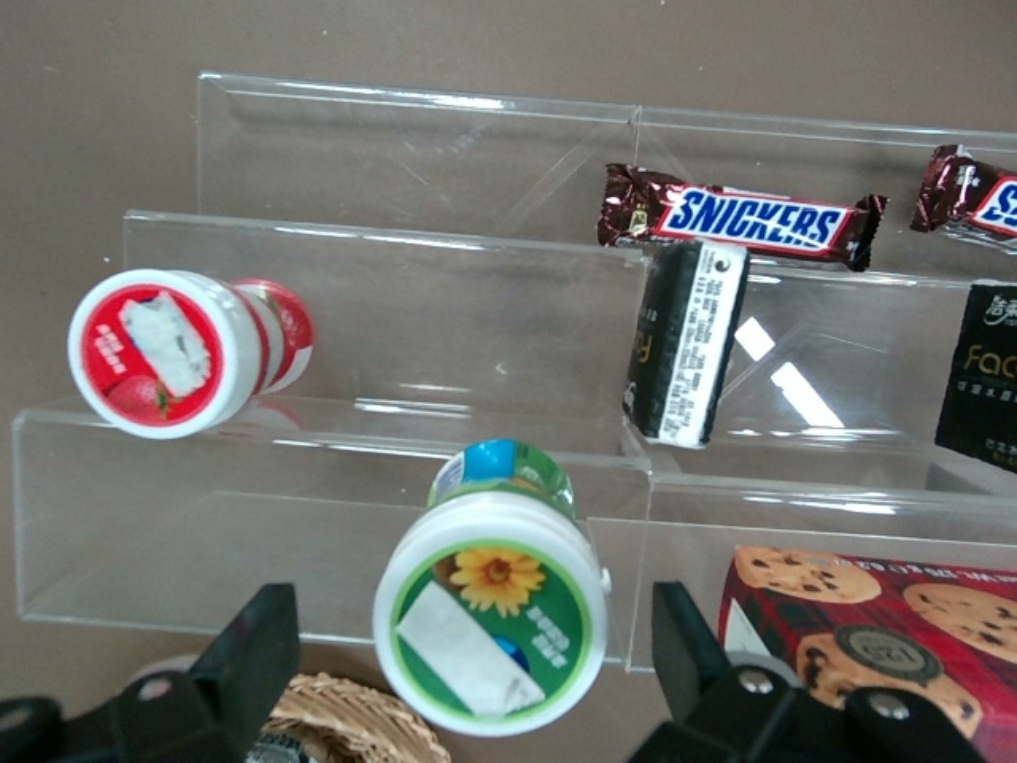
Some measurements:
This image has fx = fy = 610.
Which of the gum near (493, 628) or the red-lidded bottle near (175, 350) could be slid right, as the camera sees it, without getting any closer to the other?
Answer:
the gum
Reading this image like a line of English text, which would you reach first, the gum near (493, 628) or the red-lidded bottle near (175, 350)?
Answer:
the red-lidded bottle
